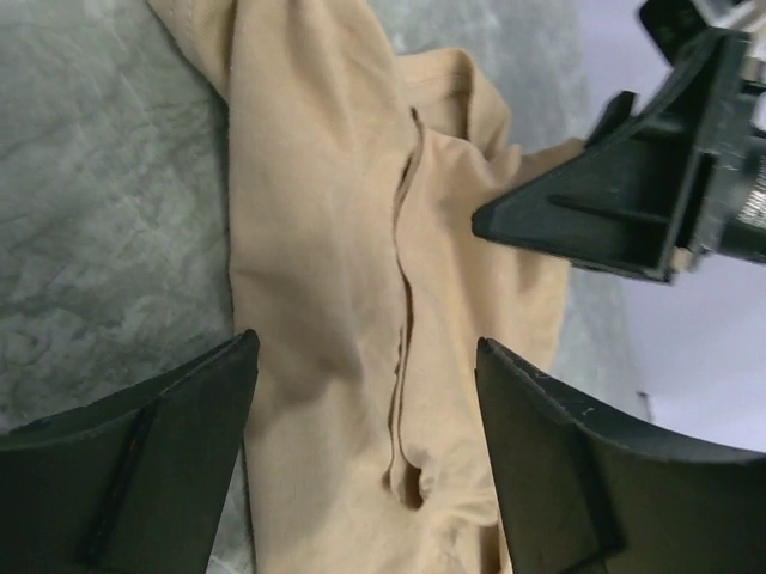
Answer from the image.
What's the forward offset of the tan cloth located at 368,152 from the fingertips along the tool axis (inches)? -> 2.8 in
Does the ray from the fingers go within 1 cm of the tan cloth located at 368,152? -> no
